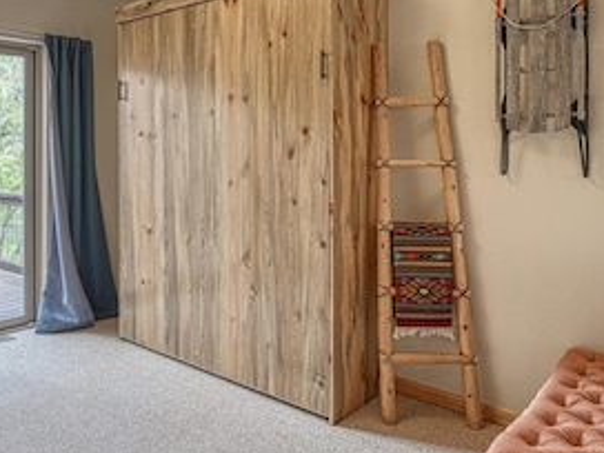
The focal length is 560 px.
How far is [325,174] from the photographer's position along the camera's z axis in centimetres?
266

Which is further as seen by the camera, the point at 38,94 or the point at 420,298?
the point at 38,94

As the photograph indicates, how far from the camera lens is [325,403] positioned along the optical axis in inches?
111

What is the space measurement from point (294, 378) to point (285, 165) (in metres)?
1.02

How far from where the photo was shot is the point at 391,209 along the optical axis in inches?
119

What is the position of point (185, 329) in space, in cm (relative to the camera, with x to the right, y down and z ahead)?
(-70, 57, 331)

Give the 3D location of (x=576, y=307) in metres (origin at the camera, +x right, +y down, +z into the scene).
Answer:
(1.09, 0.30, 2.67)

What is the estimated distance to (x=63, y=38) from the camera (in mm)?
3581

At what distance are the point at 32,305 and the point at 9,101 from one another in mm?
1448

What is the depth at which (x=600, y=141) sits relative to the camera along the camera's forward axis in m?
2.50

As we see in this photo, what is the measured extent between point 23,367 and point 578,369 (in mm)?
2695

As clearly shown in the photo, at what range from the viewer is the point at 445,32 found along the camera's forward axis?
278 centimetres

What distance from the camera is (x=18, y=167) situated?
12.1 feet

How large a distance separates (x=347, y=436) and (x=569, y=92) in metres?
1.73

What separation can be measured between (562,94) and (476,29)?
1.59ft

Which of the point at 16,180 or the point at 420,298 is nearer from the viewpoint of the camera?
the point at 420,298

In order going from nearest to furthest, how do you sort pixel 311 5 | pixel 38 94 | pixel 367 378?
pixel 311 5 < pixel 367 378 < pixel 38 94

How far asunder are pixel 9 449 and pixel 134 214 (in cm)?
151

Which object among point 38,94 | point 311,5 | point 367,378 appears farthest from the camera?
point 38,94

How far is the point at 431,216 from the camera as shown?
297 cm

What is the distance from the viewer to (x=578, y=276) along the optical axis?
2.65 m

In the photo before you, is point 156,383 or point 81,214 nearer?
point 156,383

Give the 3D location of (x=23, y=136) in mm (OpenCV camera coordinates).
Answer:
(-1987, -632, 3679)
